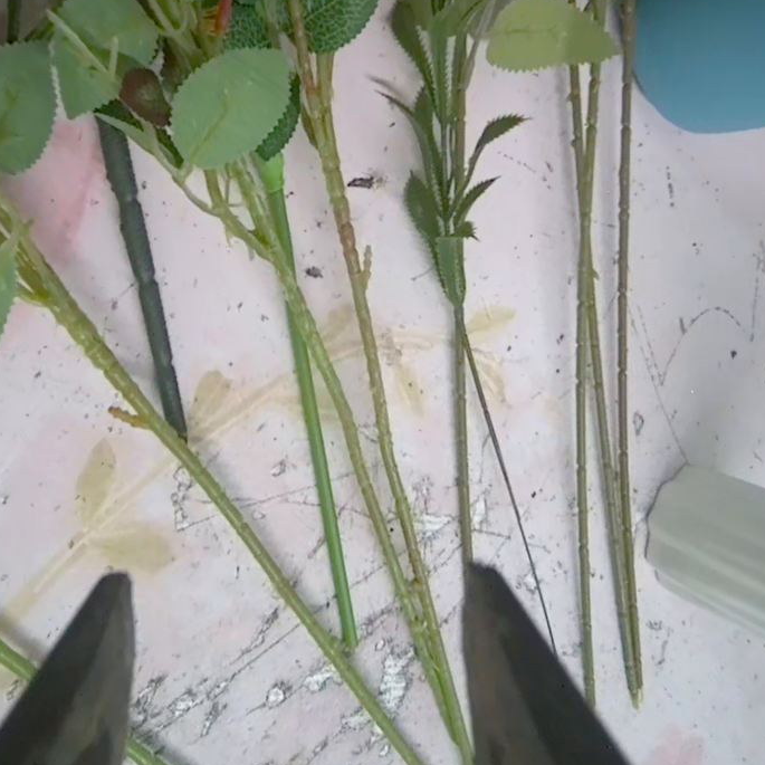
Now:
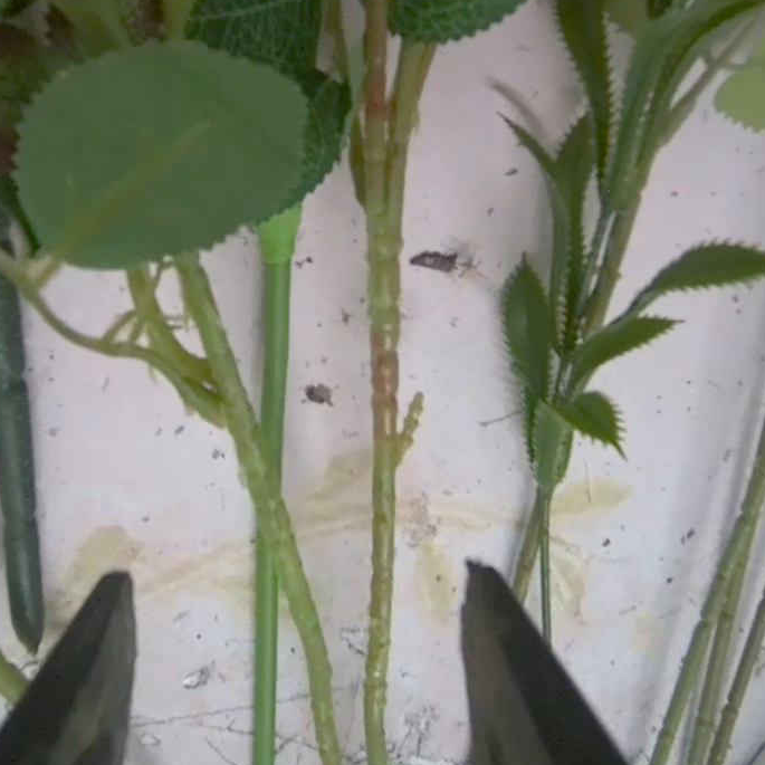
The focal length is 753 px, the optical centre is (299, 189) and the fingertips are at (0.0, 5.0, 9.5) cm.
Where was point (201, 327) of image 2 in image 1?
[252, 208]
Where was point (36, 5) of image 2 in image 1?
[157, 60]
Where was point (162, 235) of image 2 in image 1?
[235, 144]
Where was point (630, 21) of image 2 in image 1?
[426, 21]
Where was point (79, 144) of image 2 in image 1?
[198, 104]
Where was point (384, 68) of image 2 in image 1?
[311, 69]
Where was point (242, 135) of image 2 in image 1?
[265, 85]
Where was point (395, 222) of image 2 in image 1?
[335, 150]
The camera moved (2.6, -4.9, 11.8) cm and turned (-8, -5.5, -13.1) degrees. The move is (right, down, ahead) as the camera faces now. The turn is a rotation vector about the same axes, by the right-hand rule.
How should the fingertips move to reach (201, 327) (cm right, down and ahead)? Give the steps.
Match in image 1: (252, 208)
Lens distortion: small
Corrected for the turn = (252, 208) rotated by (8, 5.5, 13.1) degrees = (333, 100)
Shift in y = 100 - 327 = -227 px
Pixels from centre = 100 - 189 = -89 px
Depth = (focal length · move down - pixels from centre · move ahead) / shift = (753 · (-4.9) - (-89) · 11.8) / (-227) = (-3689.7 - (-1050.2)) / (-227) = -2639.5 / (-227) = 11.6 cm
Right of the camera = (x - centre x) · depth / focal length = (201 - 299) · 11.6 / 753 = -1.5 cm
Down from the camera = (y - centre y) · depth / focal length = (327 - 189) · 11.6 / 753 = 2.1 cm
Offset = (right, down, depth) - fingertips = (-1.5, 2.1, 11.6) - (0.0, 5.0, 9.5) = (-1.5, -2.9, 2.1) cm
Would closing now pinch that exact spot? no
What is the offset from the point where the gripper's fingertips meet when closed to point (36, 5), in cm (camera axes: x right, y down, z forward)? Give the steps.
Match in image 1: (157, 60)
Lens distortion: small
Corrected for the turn = (157, 60) rotated by (8, 5.5, 13.1) degrees = (272, -70)
Shift in x = 272 - 36 = 236 px
Pixels from centre = 272 - 299 = -27 px
Depth = (focal length · move right - pixels from centre · move ahead) / shift = (753 · 2.6 - (-27) · 11.8) / 236 = (1957.8 - (-318.6)) / 236 = 2276.4 / 236 = 9.6 cm
Right of the camera ≈ -3.4 cm
Down from the camera ≈ -2.2 cm
Offset = (right, down, depth) - fingertips = (-3.4, -2.2, 9.6) - (0.0, 5.0, 9.5) = (-3.4, -7.2, 0.1) cm
Would closing now pinch that exact spot? no
